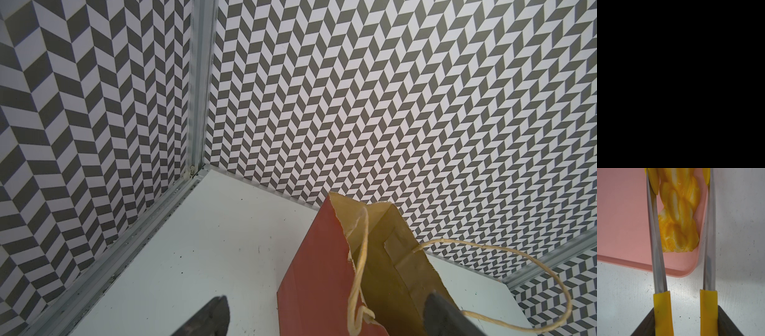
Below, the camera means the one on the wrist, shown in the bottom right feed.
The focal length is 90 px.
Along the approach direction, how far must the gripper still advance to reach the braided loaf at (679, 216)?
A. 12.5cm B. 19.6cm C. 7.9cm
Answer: C
